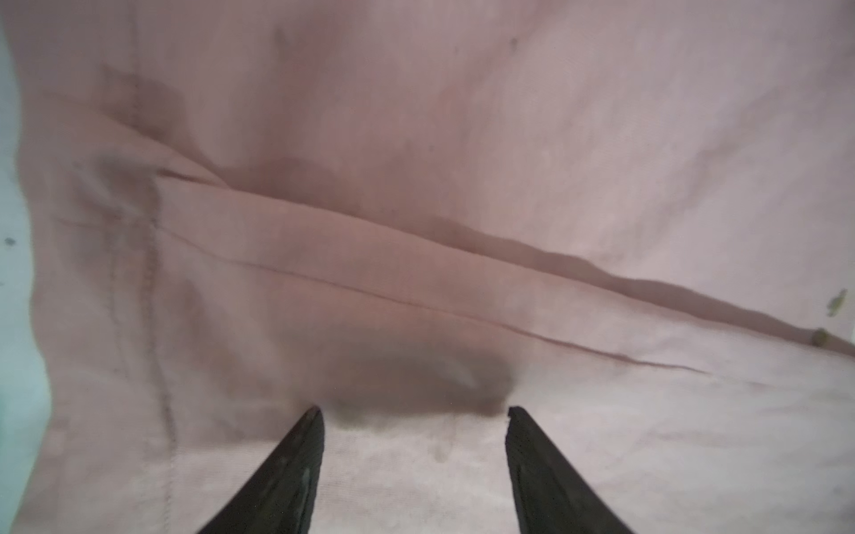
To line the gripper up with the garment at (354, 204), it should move 1.7cm left and 6.2cm up.
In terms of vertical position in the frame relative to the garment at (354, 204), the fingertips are further down.
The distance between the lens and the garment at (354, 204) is 8.6cm.
